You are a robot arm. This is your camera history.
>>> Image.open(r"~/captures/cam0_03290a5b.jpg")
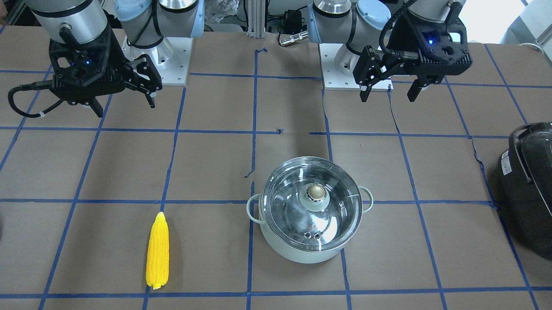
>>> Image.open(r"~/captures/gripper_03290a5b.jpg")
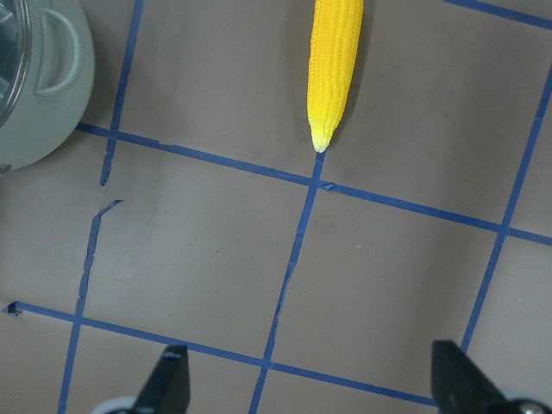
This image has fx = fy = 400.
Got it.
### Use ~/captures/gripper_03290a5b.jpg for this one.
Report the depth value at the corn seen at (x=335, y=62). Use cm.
41.4

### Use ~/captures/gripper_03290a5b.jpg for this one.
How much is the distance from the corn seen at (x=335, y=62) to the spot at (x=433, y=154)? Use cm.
16.2

